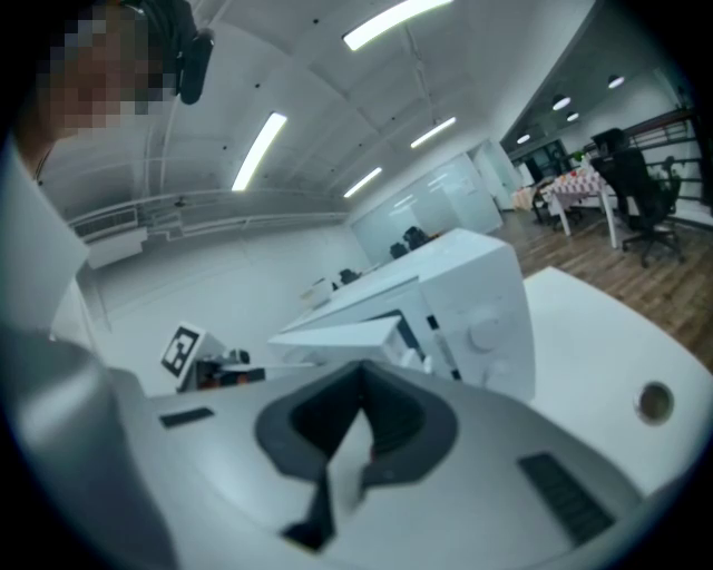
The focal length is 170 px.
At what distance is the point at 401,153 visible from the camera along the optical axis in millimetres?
4212

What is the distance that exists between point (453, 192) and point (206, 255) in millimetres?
5897

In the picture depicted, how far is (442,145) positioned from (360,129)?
2362 mm

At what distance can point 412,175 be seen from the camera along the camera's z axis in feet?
14.097

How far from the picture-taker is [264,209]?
3.280 metres

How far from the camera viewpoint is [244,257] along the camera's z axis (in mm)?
2851

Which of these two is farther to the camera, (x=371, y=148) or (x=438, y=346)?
(x=371, y=148)

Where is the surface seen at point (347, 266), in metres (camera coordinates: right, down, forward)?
(-0.416, -0.379, 5.023)

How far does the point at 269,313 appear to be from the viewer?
286.0 cm

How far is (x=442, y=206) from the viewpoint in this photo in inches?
167.35

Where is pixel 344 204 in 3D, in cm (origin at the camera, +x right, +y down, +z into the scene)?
(-54.8, -256.3, 543.8)

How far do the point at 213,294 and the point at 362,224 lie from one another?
4.498m

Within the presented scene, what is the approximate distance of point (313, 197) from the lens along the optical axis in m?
4.650

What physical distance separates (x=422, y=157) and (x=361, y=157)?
176.8 cm

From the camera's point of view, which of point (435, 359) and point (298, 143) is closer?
point (435, 359)

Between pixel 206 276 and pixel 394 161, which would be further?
pixel 394 161

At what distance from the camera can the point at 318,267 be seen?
4.168m

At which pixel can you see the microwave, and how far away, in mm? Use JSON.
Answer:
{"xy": [468, 301], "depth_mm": 149}
